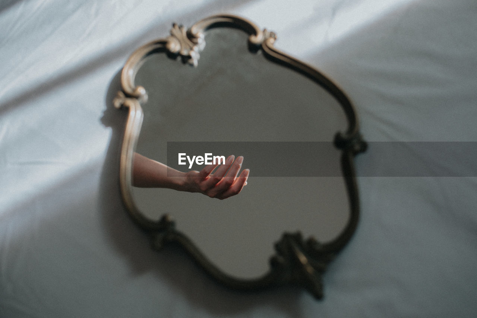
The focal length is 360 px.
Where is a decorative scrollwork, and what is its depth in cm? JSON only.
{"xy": [301, 262], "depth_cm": 51.0}
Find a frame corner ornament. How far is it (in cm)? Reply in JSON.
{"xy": [185, 44], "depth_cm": 67.9}
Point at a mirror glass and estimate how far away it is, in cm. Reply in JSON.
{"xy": [249, 121], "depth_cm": 60.6}
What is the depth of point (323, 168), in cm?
56.5
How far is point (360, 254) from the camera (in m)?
0.531
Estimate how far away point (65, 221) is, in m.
0.607
